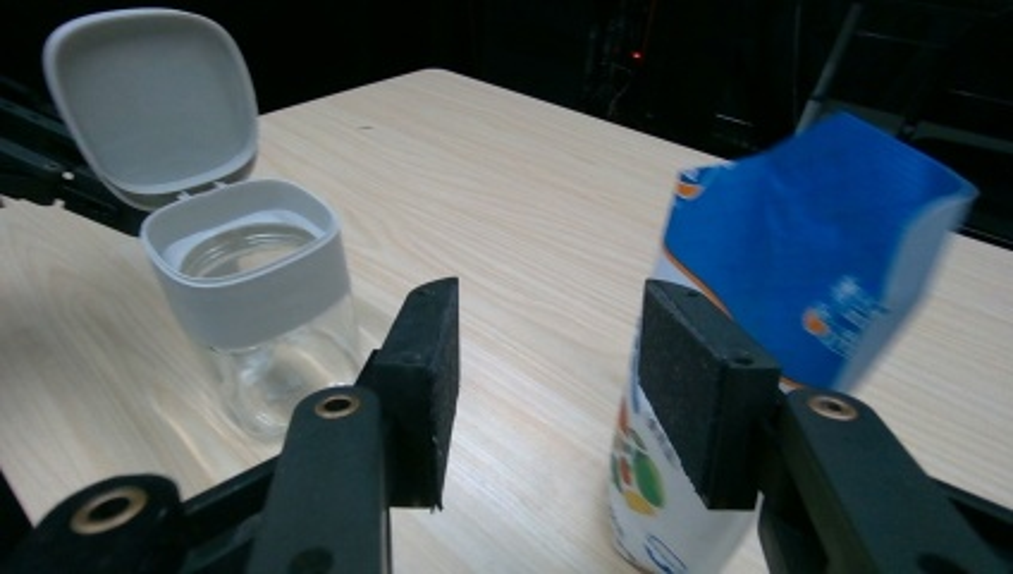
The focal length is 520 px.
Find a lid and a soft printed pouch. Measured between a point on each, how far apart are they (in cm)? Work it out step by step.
Lid: at (149, 82), depth ≈ 22.9 cm
Soft printed pouch: at (811, 226), depth ≈ 11.8 cm
Difference across the image ≈ 24.1 cm
Depth difference = 22.9 - 11.8 = 11.1 cm
Total distance = sqrt(difference across the image^2 + depth difference^2) = sqrt(24.1^2 + 11.1^2) = 26.5 cm
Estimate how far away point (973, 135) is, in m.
1.258
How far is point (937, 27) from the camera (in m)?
1.297
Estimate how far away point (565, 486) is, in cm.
25.2
